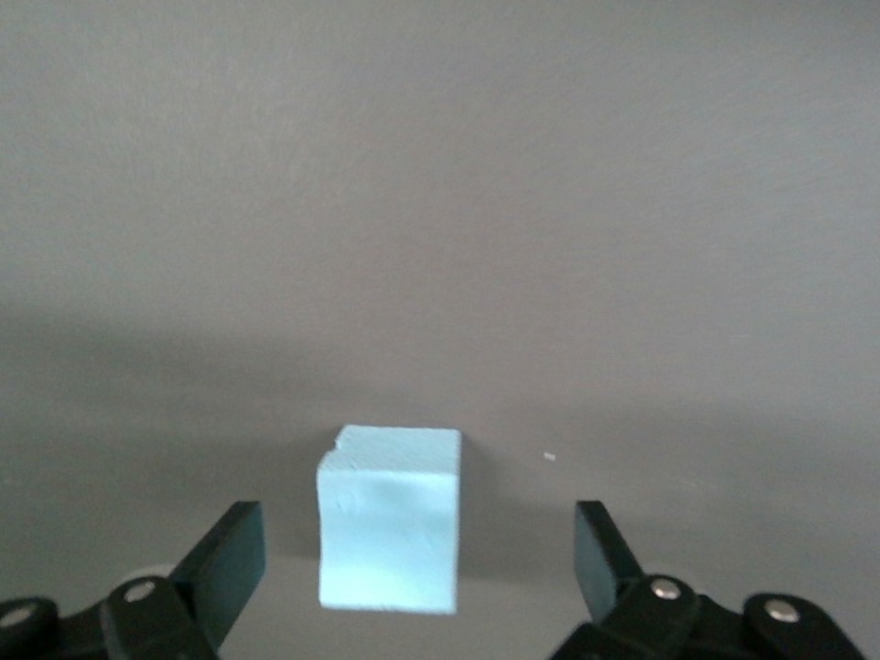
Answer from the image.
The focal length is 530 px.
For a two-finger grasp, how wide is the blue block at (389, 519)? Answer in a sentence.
It measures about 57 mm.
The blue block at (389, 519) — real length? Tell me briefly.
82 mm end to end.
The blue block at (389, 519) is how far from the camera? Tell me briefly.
Depth: 218 mm.
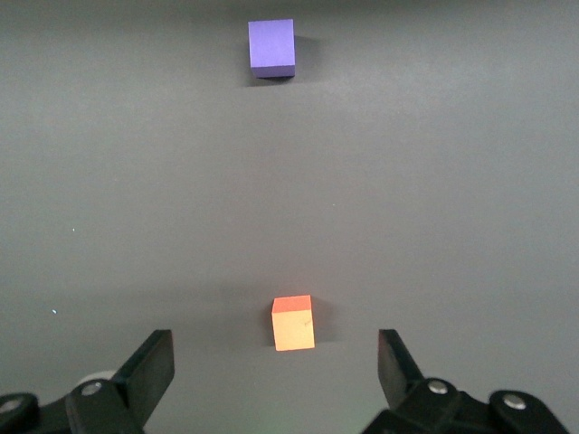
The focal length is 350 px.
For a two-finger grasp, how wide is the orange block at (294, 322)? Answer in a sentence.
It measures about 62 mm.
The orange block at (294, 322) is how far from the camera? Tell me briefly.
Depth: 533 mm.
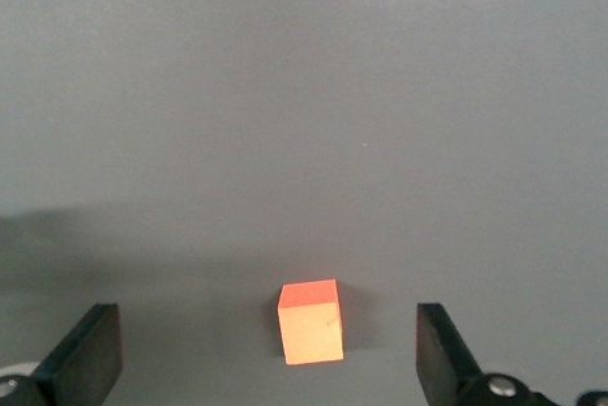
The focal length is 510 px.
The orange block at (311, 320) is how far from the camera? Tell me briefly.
Depth: 516 mm.
